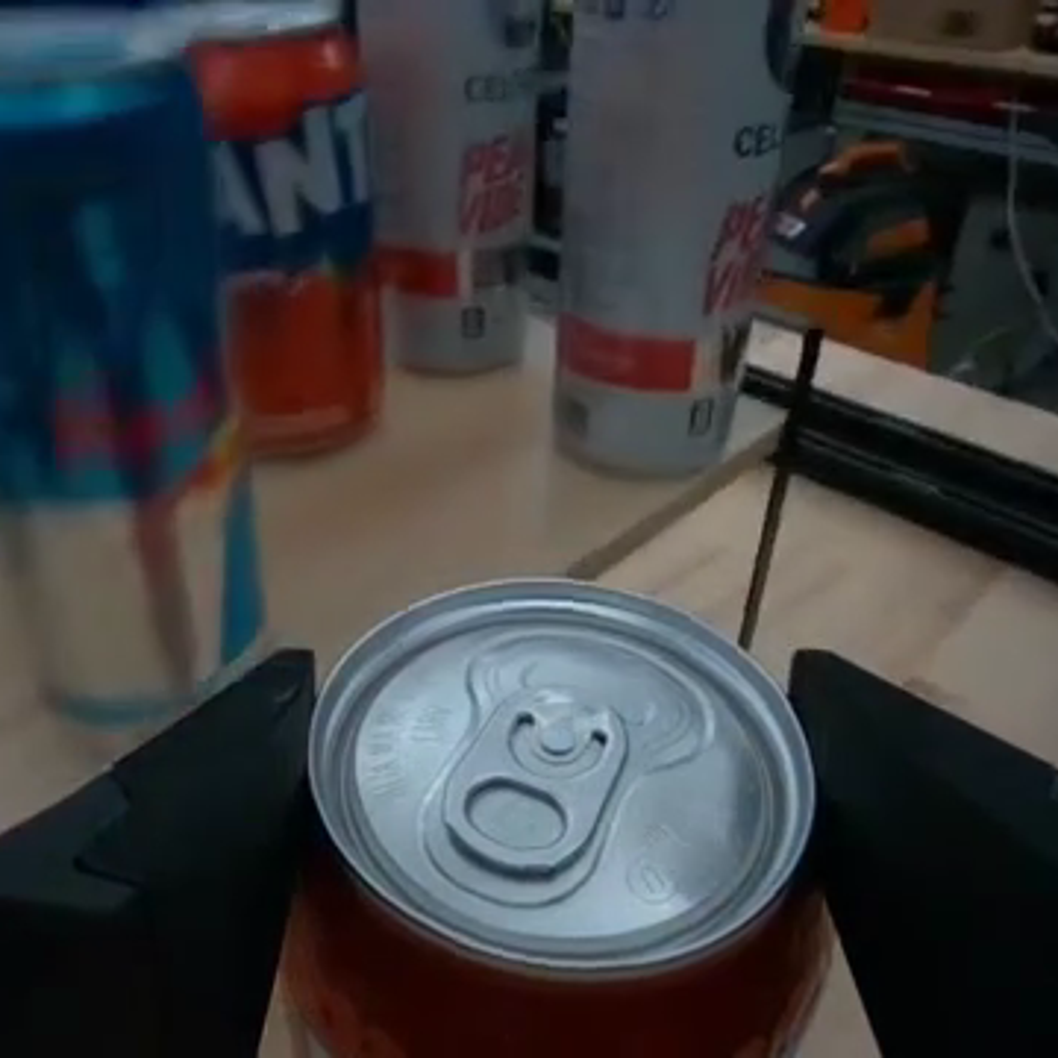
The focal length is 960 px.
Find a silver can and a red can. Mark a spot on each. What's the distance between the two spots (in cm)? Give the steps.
Silver can: pixel (680, 63), depth: about 21.7 cm
Red can: pixel (274, 57), depth: about 23.3 cm
Offset across the image: about 9.7 cm
Depth offset = 23.3 - 21.7 = 1.6 cm
Total distance = sqrt(offset across the image^2 + depth offset^2) = sqrt(9.7^2 + 1.6^2) = 9.8 cm
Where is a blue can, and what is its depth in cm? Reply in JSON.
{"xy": [74, 236], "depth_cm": 14.1}
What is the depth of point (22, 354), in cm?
14.8
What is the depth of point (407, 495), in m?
0.285
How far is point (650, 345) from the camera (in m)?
0.262
